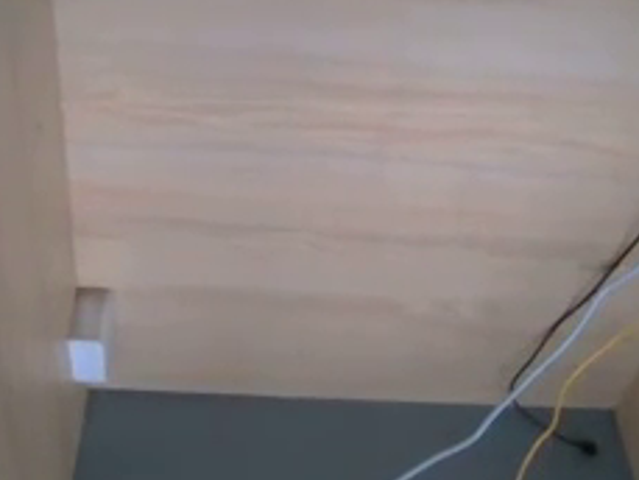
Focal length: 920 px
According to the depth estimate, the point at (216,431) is 1232 mm from the camera.
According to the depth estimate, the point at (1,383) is 714 mm from the camera.
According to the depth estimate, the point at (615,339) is 1222 mm from the camera.
